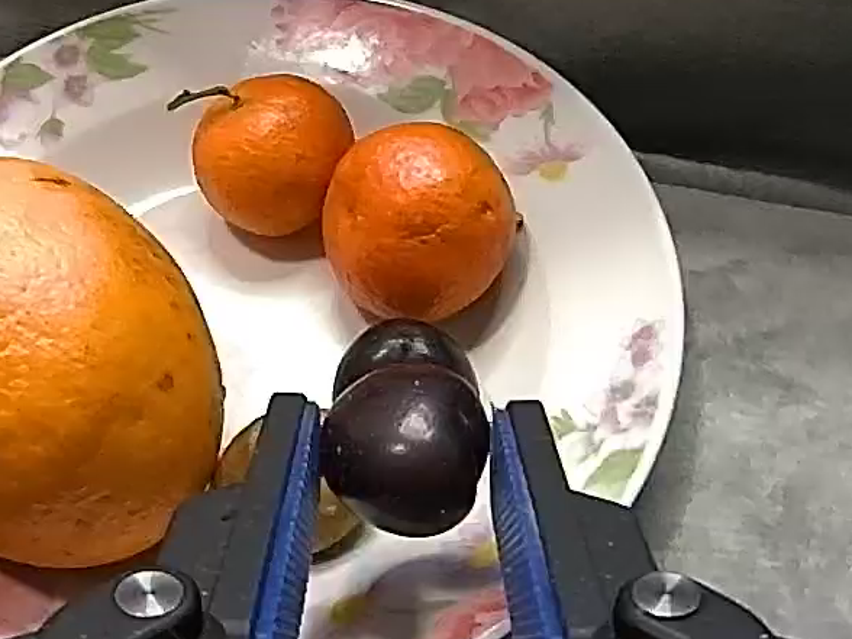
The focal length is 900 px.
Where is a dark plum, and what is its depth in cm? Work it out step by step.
Location: (407, 432)
Endpoints: (405, 364), (405, 535)
Size in pixels = 535 - 364 = 171 px
True size ≈ 2.4 cm
Distance = focal length × true size / size in pixels = 900 × 2.4 / 171 = 12.6 cm
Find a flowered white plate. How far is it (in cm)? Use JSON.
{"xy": [586, 320], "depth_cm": 17.0}
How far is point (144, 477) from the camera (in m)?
0.121
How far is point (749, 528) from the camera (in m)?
0.158
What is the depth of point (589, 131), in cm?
19.3
